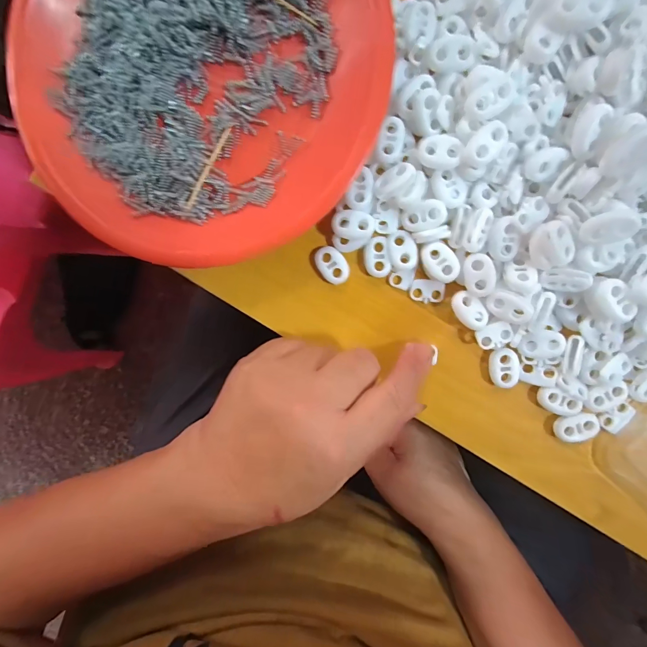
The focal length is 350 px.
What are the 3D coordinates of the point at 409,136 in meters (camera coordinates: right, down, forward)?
(0.045, -0.099, 0.185)

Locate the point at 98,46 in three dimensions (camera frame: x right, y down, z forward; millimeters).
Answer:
(-125, -154, 190)

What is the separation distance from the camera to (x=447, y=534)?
0.24 m

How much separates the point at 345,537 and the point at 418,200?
0.758 feet

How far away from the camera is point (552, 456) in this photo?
0.20 meters

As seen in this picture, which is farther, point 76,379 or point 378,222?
point 76,379

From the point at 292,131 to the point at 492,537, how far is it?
11.12 inches

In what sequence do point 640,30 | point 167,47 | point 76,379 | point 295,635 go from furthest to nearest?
point 76,379 > point 295,635 > point 167,47 > point 640,30

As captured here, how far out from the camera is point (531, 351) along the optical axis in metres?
0.19

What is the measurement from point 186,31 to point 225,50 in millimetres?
21

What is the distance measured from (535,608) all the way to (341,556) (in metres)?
0.13

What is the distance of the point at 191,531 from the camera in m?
0.18

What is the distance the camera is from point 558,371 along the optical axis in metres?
0.19

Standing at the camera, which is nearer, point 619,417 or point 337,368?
point 337,368

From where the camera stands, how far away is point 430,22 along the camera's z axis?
0.17 meters

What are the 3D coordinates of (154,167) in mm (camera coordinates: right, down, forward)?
(-96, -88, 196)

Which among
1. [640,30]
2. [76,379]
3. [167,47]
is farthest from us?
[76,379]

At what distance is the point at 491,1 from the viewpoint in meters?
0.16

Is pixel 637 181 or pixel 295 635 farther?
pixel 295 635

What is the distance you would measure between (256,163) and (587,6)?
0.16 m

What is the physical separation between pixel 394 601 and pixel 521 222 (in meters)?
0.24

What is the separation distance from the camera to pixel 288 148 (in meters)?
0.20

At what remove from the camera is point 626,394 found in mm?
190
